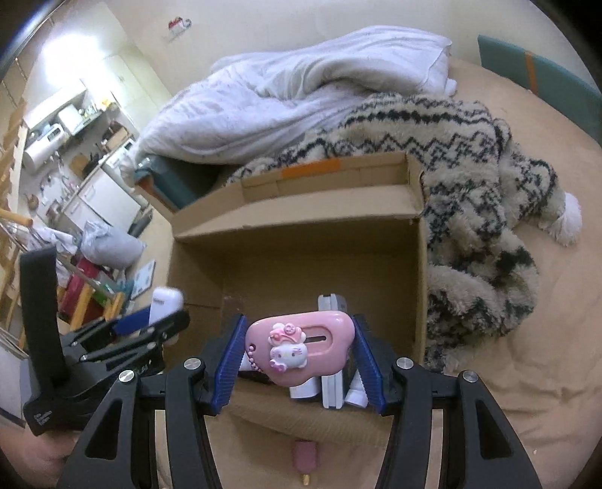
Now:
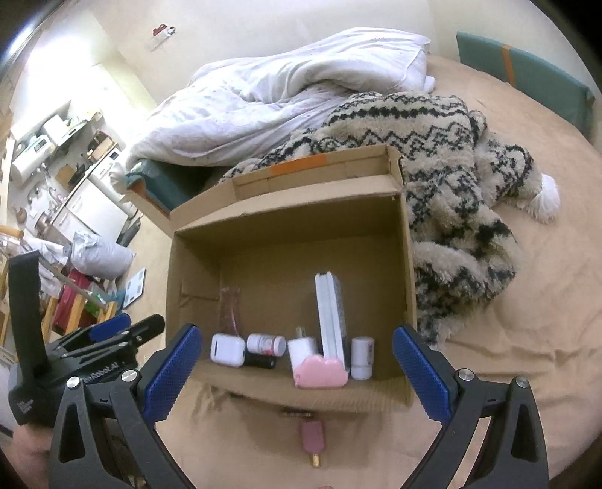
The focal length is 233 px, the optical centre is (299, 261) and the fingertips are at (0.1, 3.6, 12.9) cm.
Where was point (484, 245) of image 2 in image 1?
[504, 275]
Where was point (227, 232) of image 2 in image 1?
[230, 241]
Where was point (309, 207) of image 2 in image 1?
[319, 223]
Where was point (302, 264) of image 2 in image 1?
[310, 279]
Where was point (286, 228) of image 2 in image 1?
[293, 242]
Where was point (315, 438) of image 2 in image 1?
[308, 458]
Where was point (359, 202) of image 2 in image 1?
[375, 223]
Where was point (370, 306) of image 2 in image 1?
[376, 330]
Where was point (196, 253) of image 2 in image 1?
[198, 260]
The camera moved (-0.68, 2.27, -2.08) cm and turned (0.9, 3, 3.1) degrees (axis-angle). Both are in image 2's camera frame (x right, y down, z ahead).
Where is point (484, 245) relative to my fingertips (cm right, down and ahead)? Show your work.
In image 1: (504, 275)
Lens distortion: too large to triangulate
Estimated depth ≈ 19.7 cm
Right of the camera ≈ 20.6 cm
Down from the camera ≈ -1.7 cm
From the fingertips = (right, down, depth) - fingertips = (20.6, -1.7, 19.7) - (0.1, 3.6, 12.9) = (20.5, -5.3, 6.8) cm
Between the fingers? no
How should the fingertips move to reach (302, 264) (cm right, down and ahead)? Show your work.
In image 1: (310, 279)
Lens distortion: small
Without the rotation = (310, 279) rotated by (-0.9, -3, -3.1) degrees = (299, 282)
Disparity in y = 282 - 264 = 18 px
Pixels from centre = 282 - 261 = 21 px
Depth = (focal length · move down - pixels from centre · move ahead) / disparity = (233 · 2.27 - 21 · (-2.08)) / 18 = (528.91 - (-43.68)) / 18 = 572.59 / 18 = 31.8 cm
Right of the camera = (x - centre x) · depth / focal length = (302 - 299) · 31.8 / 233 = 0.4 cm
Down from the camera = (y - centre y) · depth / focal length = (264 - 261) · 31.8 / 233 = 0.4 cm
From the fingertips = (right, down, depth) - fingertips = (0.4, 0.4, 31.8) - (0.1, 3.6, 12.9) = (0.3, -3.2, 18.9) cm
Between the fingers? no
